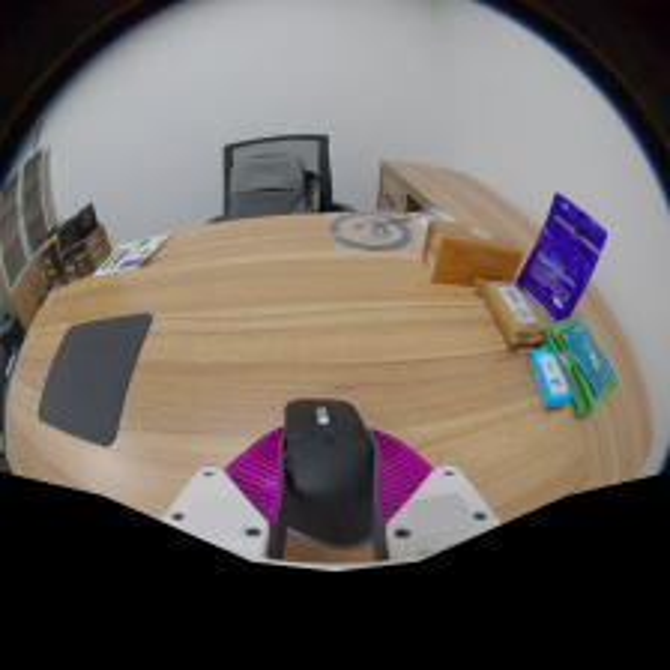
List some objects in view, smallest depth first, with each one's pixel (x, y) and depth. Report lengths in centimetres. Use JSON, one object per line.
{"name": "blue packet", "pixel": [551, 387], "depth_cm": 21.9}
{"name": "brown paper package", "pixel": [515, 336], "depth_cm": 26.5}
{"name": "brown cardboard box", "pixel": [456, 252], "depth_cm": 32.6}
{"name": "black office chair", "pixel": [255, 157], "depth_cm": 76.4}

